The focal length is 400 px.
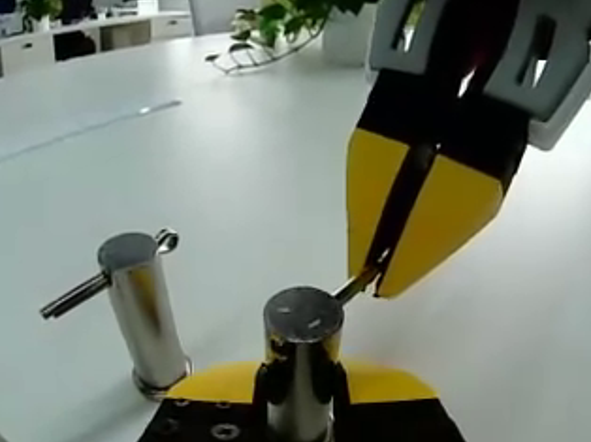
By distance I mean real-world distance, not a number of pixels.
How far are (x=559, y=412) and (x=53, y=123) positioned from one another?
52.6 centimetres

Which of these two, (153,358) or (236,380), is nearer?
(236,380)

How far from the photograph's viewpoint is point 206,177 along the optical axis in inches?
11.71

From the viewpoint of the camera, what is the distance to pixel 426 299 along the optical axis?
19.3 cm

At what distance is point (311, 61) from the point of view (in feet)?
2.464

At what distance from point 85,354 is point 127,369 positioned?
0.022m

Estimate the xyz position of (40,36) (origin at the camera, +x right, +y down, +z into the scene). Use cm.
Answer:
(-179.7, -125.4, 215.8)

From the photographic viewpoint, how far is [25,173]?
29.2cm

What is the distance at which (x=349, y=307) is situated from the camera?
7.41 inches

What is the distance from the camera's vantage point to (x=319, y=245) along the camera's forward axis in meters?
0.231

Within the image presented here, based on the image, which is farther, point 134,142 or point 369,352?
point 134,142

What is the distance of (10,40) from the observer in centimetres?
200.9

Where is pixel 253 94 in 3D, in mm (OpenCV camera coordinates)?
(-56, -167, 510)

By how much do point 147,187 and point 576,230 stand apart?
32.7 cm

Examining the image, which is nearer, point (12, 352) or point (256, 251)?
point (12, 352)

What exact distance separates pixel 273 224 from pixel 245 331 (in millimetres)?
88

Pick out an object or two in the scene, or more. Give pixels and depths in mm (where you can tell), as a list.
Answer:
- upright steel pin (303, 352): 91 mm
- cotter pin (356, 286)

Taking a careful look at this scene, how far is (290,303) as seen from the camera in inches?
3.96
